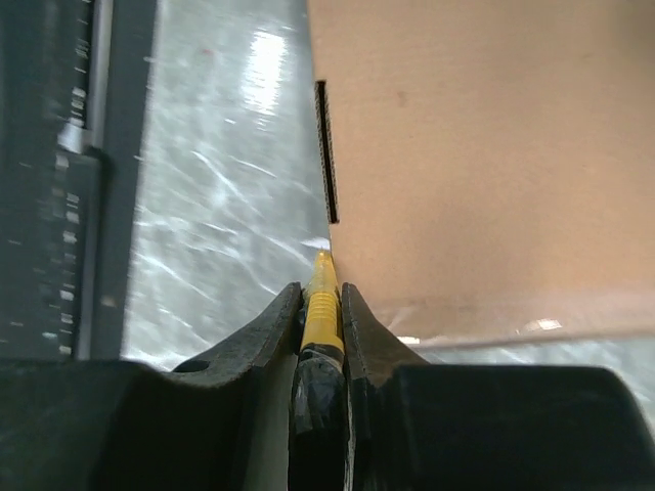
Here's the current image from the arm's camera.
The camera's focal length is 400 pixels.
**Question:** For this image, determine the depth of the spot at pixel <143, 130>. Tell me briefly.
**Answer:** Roughly 23.5cm.

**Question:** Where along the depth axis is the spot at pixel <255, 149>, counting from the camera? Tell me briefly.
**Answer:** Somewhere near 23.2cm.

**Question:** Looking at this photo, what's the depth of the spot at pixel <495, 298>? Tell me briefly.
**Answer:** 21.7cm or so.

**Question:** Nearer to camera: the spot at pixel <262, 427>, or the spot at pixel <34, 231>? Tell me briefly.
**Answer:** The spot at pixel <262, 427> is closer.

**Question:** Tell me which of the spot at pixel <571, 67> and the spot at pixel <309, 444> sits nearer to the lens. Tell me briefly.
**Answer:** It looks like the spot at pixel <309, 444> is nearer.

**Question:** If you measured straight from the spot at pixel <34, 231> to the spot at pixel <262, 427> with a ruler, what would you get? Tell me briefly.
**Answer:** Estimated: 25.3cm.

